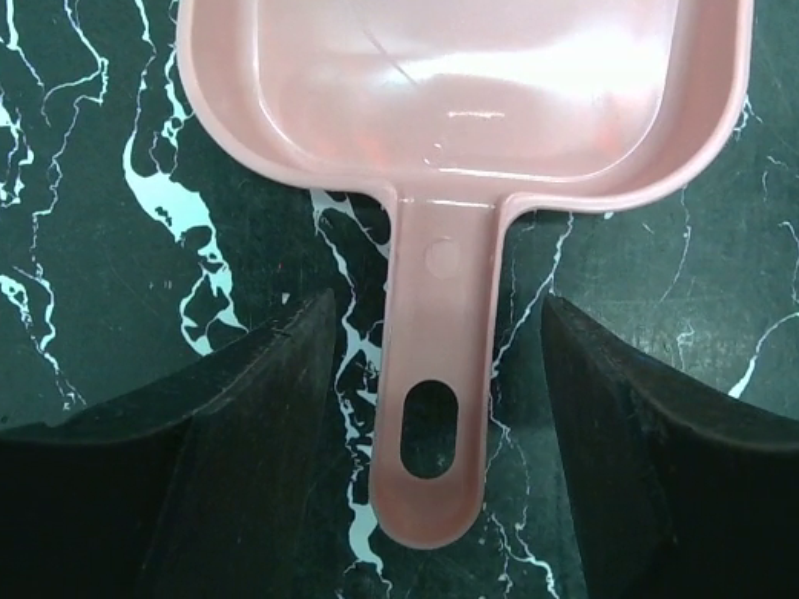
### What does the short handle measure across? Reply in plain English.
The width of the short handle is 2.6 centimetres.

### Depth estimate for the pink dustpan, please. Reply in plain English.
From the viewpoint of this photo, the pink dustpan is 16.9 centimetres away.

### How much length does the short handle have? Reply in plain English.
Physically, the short handle is about 8.2 centimetres in length.

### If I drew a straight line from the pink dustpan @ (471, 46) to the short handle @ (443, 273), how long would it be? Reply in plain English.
The segment joining the pink dustpan @ (471, 46) and the short handle @ (443, 273) has a length of 6.8 centimetres.

